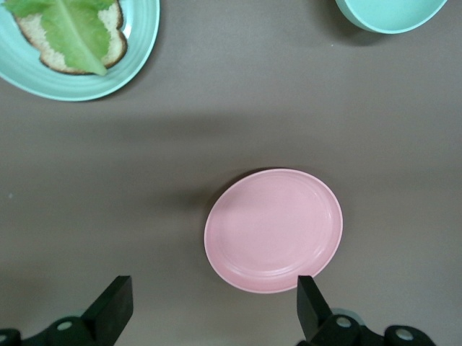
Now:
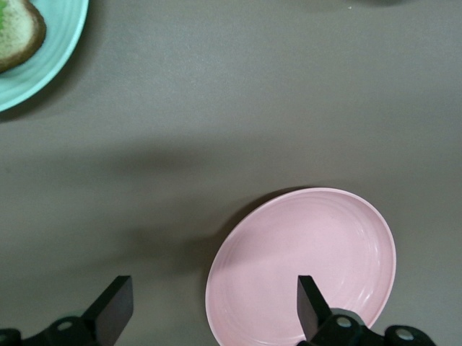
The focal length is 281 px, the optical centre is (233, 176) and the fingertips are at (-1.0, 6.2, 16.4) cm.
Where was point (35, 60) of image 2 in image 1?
[118, 66]
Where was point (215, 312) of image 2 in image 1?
[210, 239]
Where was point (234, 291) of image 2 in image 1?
[226, 228]
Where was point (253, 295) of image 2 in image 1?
[237, 235]
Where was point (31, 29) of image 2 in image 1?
[120, 48]
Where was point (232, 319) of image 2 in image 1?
[220, 247]
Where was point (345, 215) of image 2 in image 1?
[310, 191]
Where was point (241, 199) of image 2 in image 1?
[238, 169]
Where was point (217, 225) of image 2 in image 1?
[220, 183]
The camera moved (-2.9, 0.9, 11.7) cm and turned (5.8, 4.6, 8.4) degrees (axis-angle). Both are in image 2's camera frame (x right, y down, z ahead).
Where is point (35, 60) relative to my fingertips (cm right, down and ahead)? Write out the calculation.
In image 1: (118, 66)
Lens distortion: small
With the camera's turn undone = (118, 66) rotated by (-5.8, -4.6, -8.4) degrees = (82, 114)
Parallax in y = 114 - 60 = 54 px
Pixels from centre = 114 - 176 = -62 px
Depth = (focal length * move down - pixels from centre * move ahead) / parallax = (281 * 0.9 - (-62) * 11.7) / 54 = (252.9 - (-725.4)) / 54 = 978.3 / 54 = 18.1 cm
Right of the camera: about -12.9 cm
Down from the camera: about -7.6 cm
From the fingertips = (right, down, depth) - fingertips = (-12.9, -7.6, 18.1) - (-1.0, 6.2, 16.4) = (-11.9, -13.8, 1.7) cm
Between the fingers? no
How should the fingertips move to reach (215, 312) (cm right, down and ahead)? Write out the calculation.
In image 1: (210, 239)
Lens distortion: small
With the camera's turn undone = (210, 239) rotated by (-5.8, -4.6, -8.4) degrees = (198, 275)
Parallax in y = 275 - 312 = -37 px
Pixels from centre = 275 - 176 = 99 px
Depth = (focal length * move down - pixels from centre * move ahead) / parallax = (281 * 0.9 - 99 * 11.7) / (-37) = (252.9 - 1158.3) / (-37) = -905.4 / (-37) = 24.5 cm
Right of the camera = (x - centre x) * depth / focal length = (215 - 233) * 24.5 / 281 = -1.6 cm
Down from the camera = (y - centre y) * depth / focal length = (312 - 176) * 24.5 / 281 = 11.9 cm
From the fingertips = (right, down, depth) - fingertips = (-1.6, 11.9, 24.5) - (-1.0, 6.2, 16.4) = (-0.6, 5.7, 8.1) cm
Between the fingers? no
